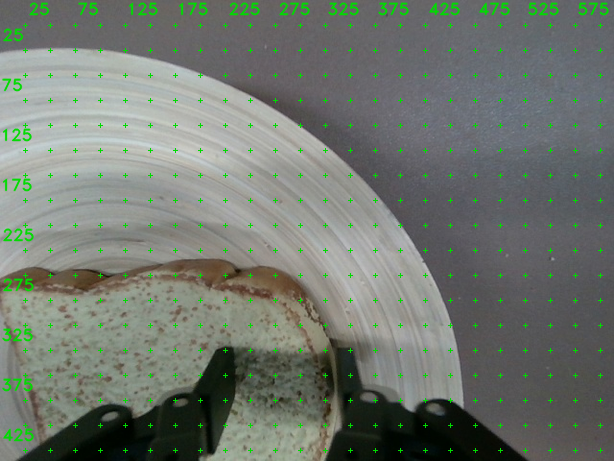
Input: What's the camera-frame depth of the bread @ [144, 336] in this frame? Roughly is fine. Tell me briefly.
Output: The bread @ [144, 336] is at a depth of 0.15 meters.
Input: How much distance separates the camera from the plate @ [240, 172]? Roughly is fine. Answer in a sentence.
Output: Seen from the camera, the plate @ [240, 172] lies at a depth of 0.14 meters.
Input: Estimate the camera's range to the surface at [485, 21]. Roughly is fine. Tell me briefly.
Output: The surface at [485, 21] sits 0.16 meters from the camera.
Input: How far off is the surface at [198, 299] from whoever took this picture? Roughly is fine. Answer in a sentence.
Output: The distance between the lens and the surface at [198, 299] is 0.15 meters.
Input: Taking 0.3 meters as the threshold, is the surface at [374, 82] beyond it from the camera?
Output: no
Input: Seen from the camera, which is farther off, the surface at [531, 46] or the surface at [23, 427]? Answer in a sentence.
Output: For the surface at [531, 46] versus the surface at [23, 427], the deeper object is the surface at [23, 427].
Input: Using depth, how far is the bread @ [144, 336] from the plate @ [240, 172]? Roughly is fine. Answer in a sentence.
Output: The straight-line distance between the bread @ [144, 336] and the plate @ [240, 172] is 0.08 meters.
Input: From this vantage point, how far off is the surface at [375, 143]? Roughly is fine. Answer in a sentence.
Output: The picture puts the surface at [375, 143] at a depth of 0.17 meters.
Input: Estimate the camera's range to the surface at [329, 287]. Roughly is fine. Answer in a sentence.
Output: The surface at [329, 287] lies at roughly 0.15 meters from the camera.
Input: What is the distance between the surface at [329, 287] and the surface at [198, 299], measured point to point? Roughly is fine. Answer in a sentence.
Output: Measured point to point, the surface at [329, 287] and the surface at [198, 299] are 0.05 meters apart.
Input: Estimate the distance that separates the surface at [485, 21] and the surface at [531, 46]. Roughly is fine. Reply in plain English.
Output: Straight-line distance, the surface at [485, 21] to the surface at [531, 46]: 0.02 meters.
